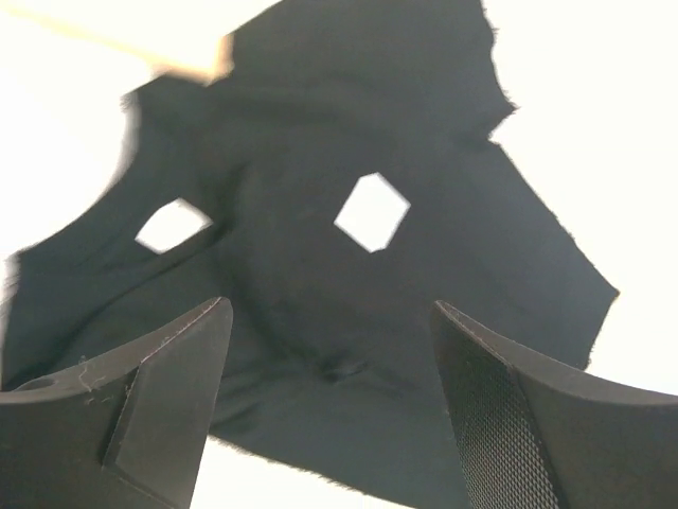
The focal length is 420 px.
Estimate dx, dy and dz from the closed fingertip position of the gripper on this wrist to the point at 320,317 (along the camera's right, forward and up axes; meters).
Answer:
(-0.007, 0.191, -0.030)

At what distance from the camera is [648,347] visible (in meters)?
0.696

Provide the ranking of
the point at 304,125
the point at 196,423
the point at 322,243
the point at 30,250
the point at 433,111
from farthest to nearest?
the point at 433,111 → the point at 322,243 → the point at 304,125 → the point at 30,250 → the point at 196,423

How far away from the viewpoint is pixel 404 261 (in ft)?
1.247

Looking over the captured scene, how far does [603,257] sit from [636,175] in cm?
13.4

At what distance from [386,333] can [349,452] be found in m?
0.113

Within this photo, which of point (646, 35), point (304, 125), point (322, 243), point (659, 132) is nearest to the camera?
point (304, 125)

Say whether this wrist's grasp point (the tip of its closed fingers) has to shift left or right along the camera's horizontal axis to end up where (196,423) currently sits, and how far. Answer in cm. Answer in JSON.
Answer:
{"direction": "left", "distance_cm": 3.6}

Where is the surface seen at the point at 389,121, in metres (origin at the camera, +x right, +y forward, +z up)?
(0.049, 0.350, 0.115)

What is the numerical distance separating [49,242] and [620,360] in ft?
2.492

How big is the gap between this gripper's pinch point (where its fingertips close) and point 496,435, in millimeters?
74

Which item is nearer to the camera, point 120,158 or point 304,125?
point 120,158

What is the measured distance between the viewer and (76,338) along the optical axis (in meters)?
0.249

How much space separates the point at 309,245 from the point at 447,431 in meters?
0.270

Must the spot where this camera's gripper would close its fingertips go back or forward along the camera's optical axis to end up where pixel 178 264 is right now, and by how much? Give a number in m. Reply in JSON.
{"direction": "forward", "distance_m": 0.126}

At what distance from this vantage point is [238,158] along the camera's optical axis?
287 millimetres

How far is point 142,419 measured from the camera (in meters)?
0.084

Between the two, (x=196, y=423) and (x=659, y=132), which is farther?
(x=659, y=132)

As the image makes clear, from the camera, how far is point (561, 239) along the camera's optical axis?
0.512m

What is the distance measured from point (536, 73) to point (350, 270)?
0.308 m

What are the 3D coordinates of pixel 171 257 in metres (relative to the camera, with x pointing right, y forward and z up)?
(-0.105, 0.272, 0.001)

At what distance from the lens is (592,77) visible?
501mm

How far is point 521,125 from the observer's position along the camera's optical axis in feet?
1.451

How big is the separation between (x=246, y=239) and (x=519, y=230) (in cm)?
32.0

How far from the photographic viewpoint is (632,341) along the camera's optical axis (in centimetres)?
66.3

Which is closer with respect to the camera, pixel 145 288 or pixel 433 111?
pixel 145 288

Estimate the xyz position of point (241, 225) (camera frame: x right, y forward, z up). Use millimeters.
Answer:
(-63, 294, 23)
